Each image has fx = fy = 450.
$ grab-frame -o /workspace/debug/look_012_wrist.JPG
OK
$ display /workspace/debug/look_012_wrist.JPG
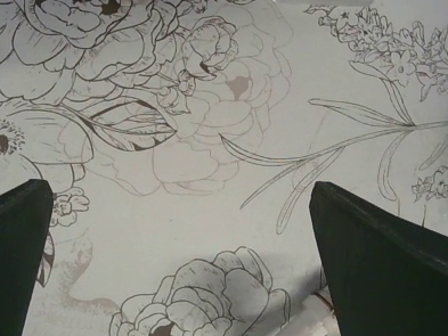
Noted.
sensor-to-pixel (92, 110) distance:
8.2 inches
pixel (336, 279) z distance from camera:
5.2 inches
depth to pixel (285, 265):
11.5 inches
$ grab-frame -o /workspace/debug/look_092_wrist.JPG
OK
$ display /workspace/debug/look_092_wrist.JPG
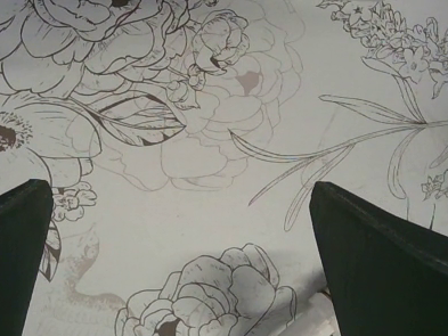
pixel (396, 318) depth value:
3.8 inches
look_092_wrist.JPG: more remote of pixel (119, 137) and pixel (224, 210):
pixel (224, 210)
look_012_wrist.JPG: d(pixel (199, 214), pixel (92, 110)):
3.4 inches
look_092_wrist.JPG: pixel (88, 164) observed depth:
8.5 inches
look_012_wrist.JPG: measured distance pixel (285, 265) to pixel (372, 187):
3.0 inches
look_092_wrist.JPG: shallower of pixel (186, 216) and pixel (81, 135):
pixel (81, 135)
